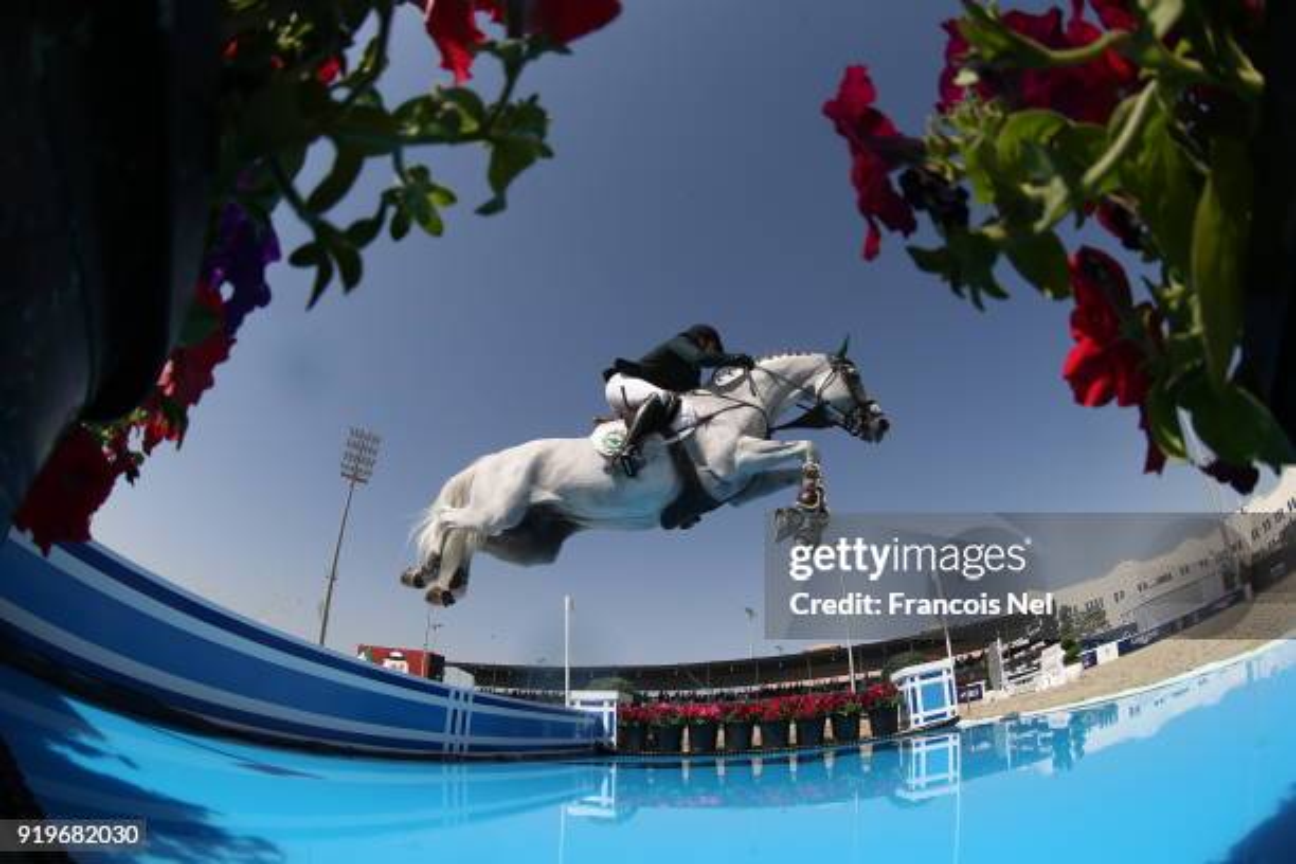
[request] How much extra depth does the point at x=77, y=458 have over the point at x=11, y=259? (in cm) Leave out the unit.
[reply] 41
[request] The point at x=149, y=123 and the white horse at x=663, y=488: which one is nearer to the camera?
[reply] point at x=149, y=123
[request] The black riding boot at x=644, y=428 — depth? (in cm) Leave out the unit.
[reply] 406
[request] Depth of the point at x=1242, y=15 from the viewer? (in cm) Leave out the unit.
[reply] 127
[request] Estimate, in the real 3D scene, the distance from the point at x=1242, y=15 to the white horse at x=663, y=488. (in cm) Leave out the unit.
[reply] 309
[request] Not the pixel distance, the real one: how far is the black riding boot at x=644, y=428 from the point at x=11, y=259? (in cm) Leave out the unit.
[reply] 307
